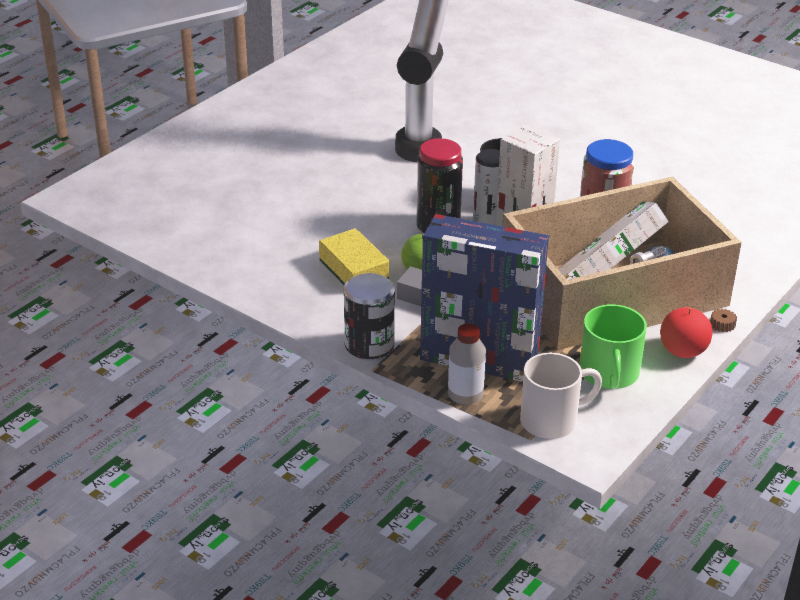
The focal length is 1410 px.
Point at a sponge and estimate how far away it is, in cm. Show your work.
Position in the image: (351, 256)
Edge pixels: (320, 260), (380, 252)
Size in the image = √((380 - 320)² + (260 - 252)²) = 61 px
Physical size ≈ 10.0 cm
Distance from the camera = focal length · physical size / size in the image = 1410 · 10.0 / 61 = 231.1 cm
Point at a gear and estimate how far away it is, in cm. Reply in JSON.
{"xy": [723, 320], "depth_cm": 212.9}
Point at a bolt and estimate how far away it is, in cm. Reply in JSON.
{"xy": [648, 255], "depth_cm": 214.9}
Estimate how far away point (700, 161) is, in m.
2.53
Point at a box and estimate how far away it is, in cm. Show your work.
Position in the image: (526, 170)
Edge pixels: (499, 174), (556, 177)
Size in the image = √((556 - 499)² + (177 - 174)²) = 57 px
Physical size ≈ 9.0 cm
Distance from the camera = focal length · physical size / size in the image = 1410 · 9.0 / 57 = 222.6 cm
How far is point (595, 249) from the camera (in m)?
2.16
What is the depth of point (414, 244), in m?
2.21
